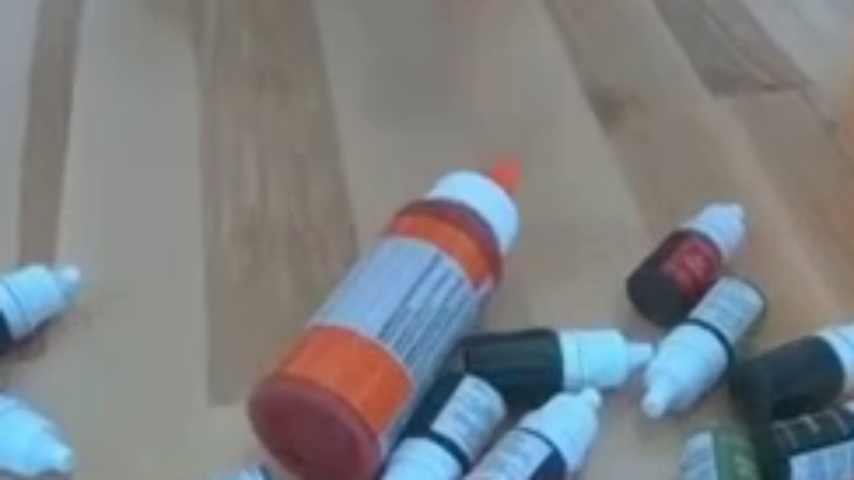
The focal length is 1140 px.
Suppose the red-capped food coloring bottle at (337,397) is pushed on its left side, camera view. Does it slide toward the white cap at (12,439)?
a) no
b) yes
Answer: a
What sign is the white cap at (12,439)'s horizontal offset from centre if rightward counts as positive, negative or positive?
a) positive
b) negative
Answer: b
